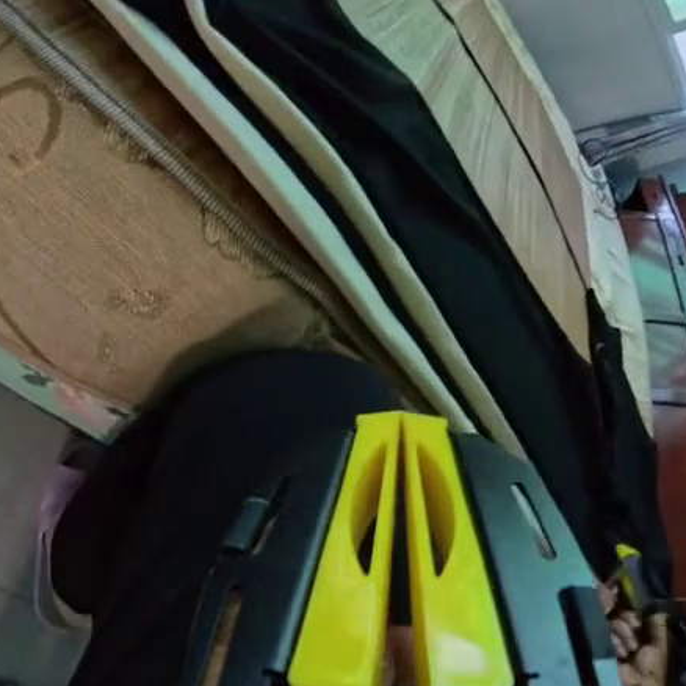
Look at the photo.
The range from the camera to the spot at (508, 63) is 1158 mm.
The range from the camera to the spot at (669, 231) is 1763 mm.
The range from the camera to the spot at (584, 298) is 1130 mm.
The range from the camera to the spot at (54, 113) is 206 mm.
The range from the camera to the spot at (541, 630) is 57 mm.
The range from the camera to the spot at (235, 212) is 265 mm.
